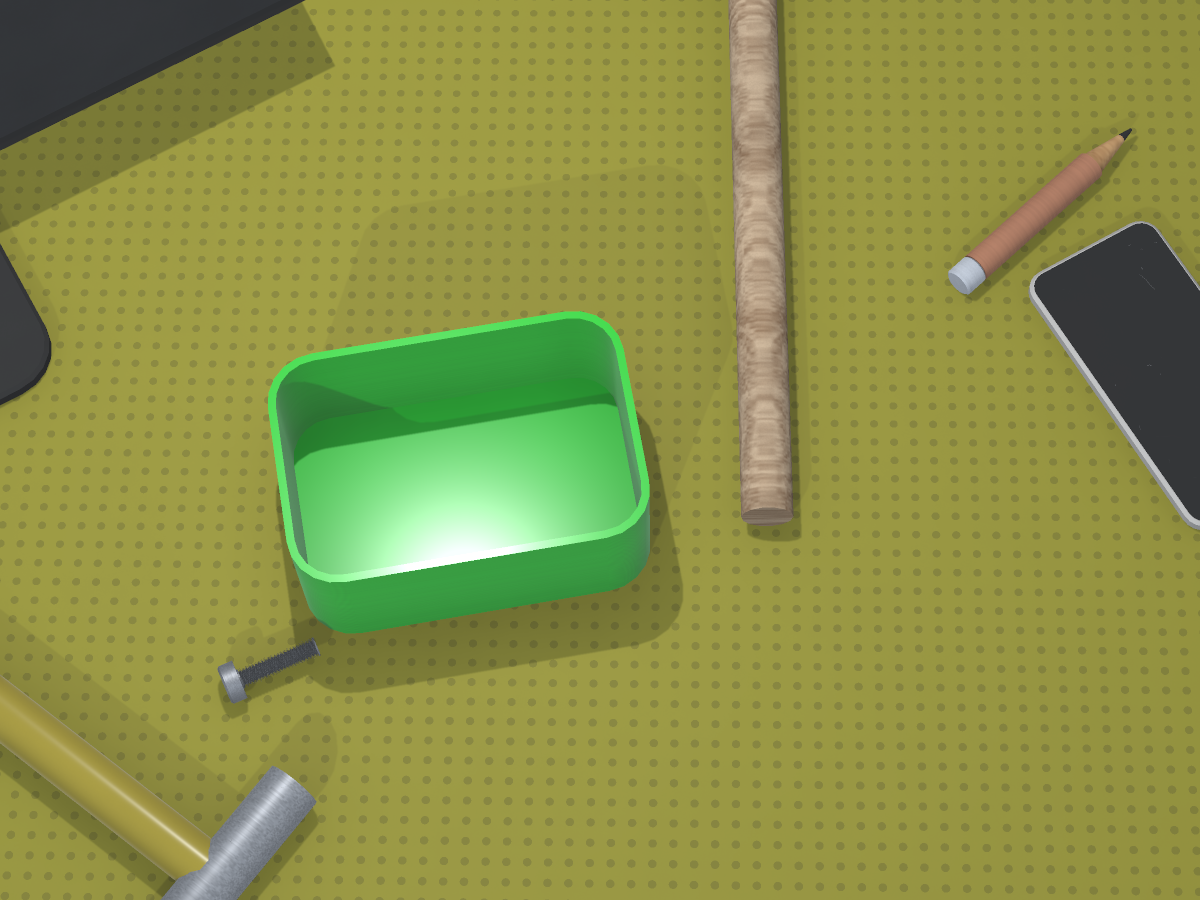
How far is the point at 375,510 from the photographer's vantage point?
1.372 metres

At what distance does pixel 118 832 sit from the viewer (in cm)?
129.8

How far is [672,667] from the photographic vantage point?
134.1cm

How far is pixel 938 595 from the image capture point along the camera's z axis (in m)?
1.352

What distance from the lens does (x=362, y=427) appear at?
1388 millimetres

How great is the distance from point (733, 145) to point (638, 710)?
0.296m

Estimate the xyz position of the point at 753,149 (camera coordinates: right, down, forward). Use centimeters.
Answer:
(7.7, -15.0, 141.7)

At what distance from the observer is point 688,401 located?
1.393 meters

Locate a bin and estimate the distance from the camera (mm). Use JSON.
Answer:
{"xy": [461, 471], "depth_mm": 1378}

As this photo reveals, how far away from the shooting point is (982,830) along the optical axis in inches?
51.51

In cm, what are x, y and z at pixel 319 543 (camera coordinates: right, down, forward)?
(-13.5, 4.5, 136.6)

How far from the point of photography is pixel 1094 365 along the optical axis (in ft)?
4.551

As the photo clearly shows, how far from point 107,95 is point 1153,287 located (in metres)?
0.520

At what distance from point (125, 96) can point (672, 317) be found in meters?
0.309

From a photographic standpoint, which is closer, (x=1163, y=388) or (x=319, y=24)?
(x=1163, y=388)

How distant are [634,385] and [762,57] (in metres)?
0.184
